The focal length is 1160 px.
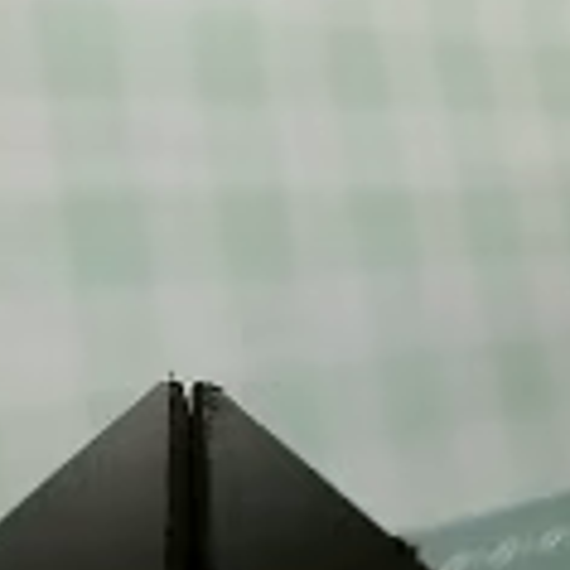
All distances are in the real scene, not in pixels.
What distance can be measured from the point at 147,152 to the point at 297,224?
0.080m

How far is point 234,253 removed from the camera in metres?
0.495

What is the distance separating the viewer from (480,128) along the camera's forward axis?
60.0 cm

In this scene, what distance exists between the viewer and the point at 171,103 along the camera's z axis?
0.488 meters

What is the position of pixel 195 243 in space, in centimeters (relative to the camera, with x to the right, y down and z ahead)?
(-3.7, -1.7, 48.4)

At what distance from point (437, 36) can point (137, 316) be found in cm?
23.3

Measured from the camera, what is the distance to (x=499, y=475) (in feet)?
1.854

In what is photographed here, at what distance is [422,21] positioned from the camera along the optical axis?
587mm

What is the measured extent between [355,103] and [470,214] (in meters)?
0.085

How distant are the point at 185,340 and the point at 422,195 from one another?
0.514 feet

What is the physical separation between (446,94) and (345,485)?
20.7 cm

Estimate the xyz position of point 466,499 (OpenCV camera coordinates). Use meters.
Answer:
(0.084, 0.100, 0.550)

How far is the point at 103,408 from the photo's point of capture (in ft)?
1.466

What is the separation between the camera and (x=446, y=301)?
56.5 cm

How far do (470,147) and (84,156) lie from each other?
220 mm

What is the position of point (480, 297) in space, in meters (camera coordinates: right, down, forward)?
(0.096, 0.006, 0.579)

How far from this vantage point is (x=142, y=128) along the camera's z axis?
477 millimetres

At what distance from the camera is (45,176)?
447 mm
